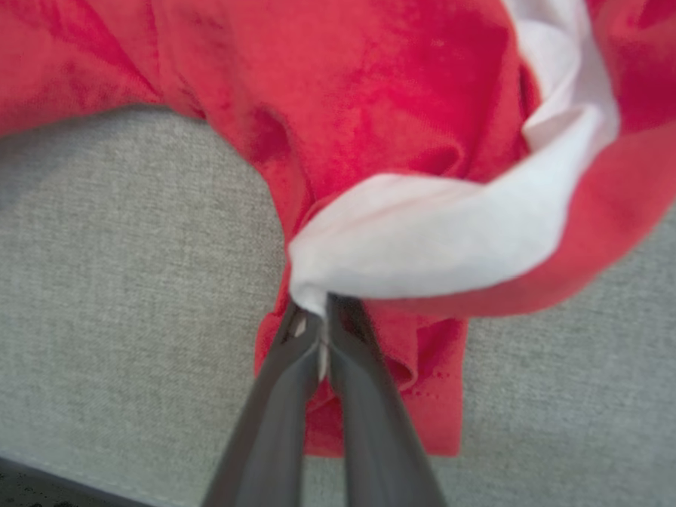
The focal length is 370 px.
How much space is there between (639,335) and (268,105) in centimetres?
9.9

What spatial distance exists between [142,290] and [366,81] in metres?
0.077

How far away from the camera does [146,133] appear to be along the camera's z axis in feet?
0.308

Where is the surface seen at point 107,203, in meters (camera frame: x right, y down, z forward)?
(-0.062, -0.014, 0.096)

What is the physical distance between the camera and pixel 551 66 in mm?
85

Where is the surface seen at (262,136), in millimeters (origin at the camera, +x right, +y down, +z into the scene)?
(-17, -26, 83)

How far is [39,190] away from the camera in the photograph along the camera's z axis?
0.317 ft

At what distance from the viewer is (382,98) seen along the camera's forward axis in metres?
0.080

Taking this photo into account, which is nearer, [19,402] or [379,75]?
[379,75]

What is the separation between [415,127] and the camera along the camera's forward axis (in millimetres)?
79

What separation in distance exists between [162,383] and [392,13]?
109mm

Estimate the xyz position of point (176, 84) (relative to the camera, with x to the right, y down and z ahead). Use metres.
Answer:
(-0.037, -0.039, 0.083)

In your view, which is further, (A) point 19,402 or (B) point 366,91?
(A) point 19,402

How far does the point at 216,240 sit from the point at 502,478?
0.095 meters

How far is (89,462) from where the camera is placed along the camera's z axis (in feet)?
0.354

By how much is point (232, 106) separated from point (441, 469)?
103mm

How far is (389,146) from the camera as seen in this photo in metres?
0.080

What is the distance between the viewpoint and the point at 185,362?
0.099 m

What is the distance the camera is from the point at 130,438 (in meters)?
0.104

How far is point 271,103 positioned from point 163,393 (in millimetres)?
82
